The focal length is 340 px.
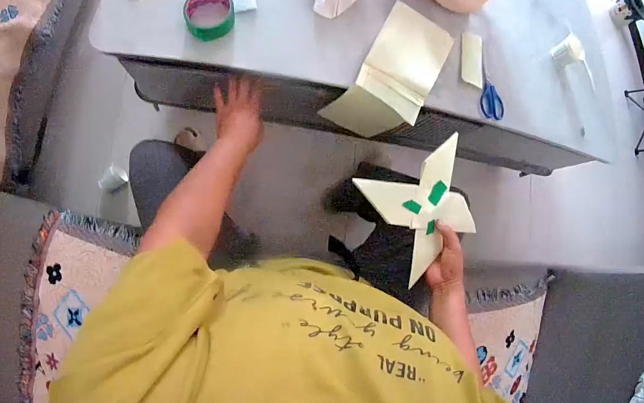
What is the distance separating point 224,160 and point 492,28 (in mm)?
669

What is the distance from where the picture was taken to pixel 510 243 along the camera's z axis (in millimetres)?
1350

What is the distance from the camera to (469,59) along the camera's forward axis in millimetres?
622

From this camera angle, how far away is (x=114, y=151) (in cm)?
98.6

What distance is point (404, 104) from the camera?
22.48 inches

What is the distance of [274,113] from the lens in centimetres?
59.9

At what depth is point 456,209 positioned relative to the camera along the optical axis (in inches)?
21.65

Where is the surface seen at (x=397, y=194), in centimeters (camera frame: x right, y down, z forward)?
(11.7, -0.9, 52.2)

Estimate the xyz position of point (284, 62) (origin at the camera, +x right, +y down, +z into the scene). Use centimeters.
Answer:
(-6.2, -23.6, 55.1)

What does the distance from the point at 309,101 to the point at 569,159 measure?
0.977 meters

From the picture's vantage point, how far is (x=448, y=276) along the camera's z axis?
1.760ft

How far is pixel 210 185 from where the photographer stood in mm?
421

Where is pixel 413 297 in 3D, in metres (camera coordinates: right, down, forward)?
(0.160, 0.167, 0.560)

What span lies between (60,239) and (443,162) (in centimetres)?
72.5

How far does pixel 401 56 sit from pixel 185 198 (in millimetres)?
446

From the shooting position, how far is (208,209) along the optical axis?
16.02 inches
